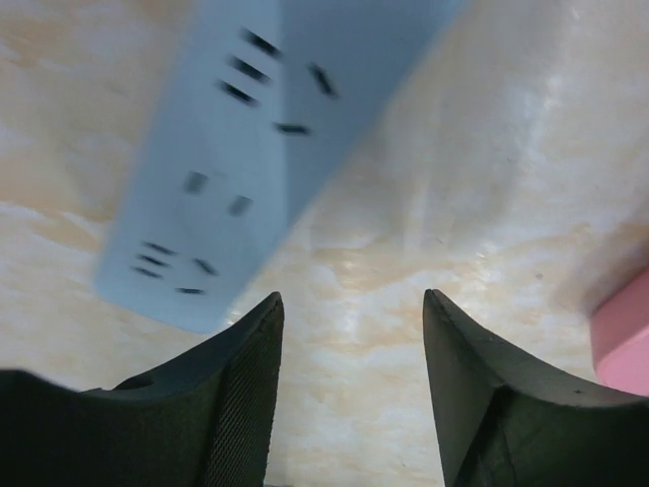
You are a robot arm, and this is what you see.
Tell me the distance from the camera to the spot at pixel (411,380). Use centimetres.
22.4 cm.
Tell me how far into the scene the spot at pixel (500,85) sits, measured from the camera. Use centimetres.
11.8 cm.
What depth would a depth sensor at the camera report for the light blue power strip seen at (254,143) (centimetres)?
10.6 cm.
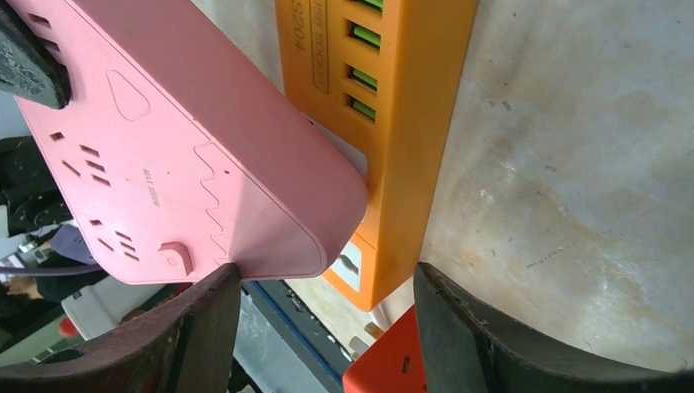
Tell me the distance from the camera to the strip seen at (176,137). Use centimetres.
11.3 cm.
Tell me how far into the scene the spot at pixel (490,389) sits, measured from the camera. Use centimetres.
7.6 cm.
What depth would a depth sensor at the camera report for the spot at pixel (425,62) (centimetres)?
11.5 cm.
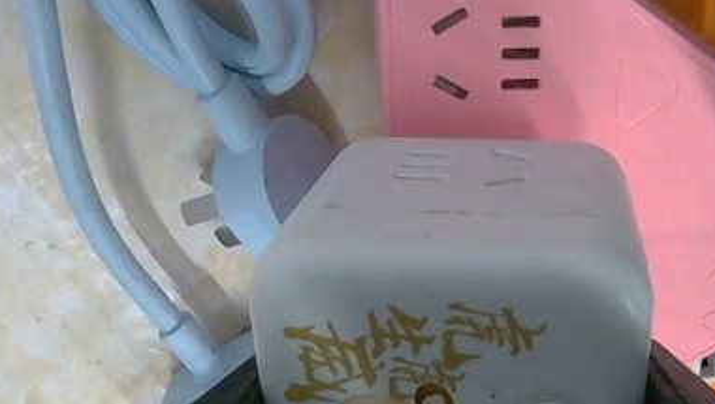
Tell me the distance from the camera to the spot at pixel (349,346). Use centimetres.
11.3 cm.
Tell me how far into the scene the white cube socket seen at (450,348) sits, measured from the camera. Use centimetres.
11.0 cm.
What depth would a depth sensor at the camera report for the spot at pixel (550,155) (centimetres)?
13.9 cm.
